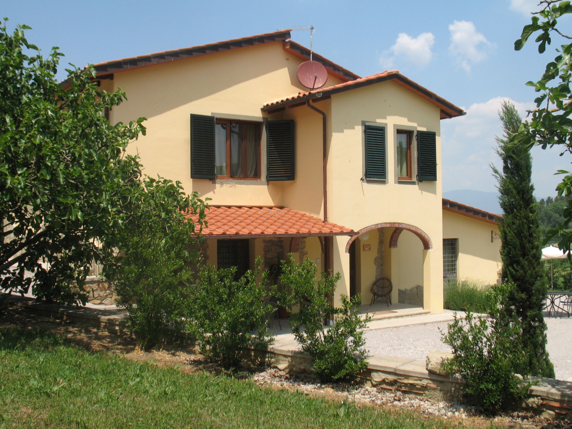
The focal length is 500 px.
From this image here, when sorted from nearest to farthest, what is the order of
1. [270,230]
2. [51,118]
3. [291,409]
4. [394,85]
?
[291,409], [51,118], [270,230], [394,85]

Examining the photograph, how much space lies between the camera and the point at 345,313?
739 cm

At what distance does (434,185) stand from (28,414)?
37.9ft

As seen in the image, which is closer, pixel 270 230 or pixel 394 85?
pixel 270 230

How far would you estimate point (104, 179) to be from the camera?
25.4 feet

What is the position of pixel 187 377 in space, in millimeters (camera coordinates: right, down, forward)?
(-1405, 2317, 7170)

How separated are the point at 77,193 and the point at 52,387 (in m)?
2.74

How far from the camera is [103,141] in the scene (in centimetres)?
862

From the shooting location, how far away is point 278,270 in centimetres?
1368

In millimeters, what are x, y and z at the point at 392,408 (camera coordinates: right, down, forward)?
(1318, 2409, 6215)

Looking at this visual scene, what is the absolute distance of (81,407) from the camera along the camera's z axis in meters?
5.57

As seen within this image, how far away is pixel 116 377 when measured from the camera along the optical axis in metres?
6.83

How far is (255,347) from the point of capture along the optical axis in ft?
26.1

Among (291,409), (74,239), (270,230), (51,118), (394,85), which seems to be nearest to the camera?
(291,409)

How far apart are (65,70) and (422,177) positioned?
916 cm

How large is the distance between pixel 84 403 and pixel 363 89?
10.0m

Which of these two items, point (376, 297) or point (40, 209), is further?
point (376, 297)

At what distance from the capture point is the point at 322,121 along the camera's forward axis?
12.5 m

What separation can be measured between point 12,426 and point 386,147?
1064 centimetres

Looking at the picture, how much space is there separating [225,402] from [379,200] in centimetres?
805

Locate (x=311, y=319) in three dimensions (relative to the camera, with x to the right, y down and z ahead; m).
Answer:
(0.37, 1.55, 7.46)

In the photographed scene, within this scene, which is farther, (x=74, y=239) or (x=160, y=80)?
(x=160, y=80)

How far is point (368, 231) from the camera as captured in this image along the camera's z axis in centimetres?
1444
